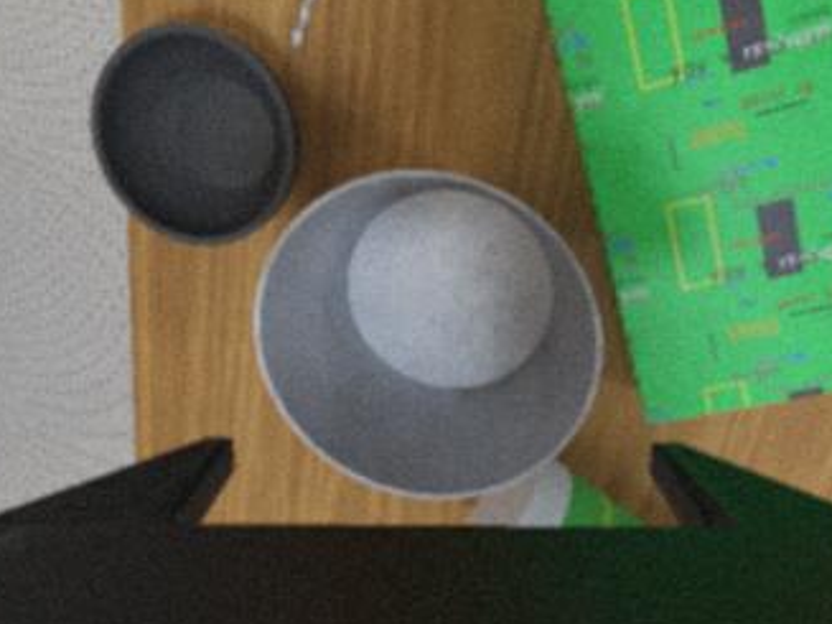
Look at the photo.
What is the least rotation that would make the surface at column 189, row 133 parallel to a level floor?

Around 1°.

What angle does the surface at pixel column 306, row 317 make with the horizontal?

Around 76°.

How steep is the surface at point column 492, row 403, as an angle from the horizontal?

Around 75°.

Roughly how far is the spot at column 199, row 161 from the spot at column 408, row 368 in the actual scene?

Around 127 mm.

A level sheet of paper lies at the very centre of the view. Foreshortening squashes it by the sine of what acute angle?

Around 67°.

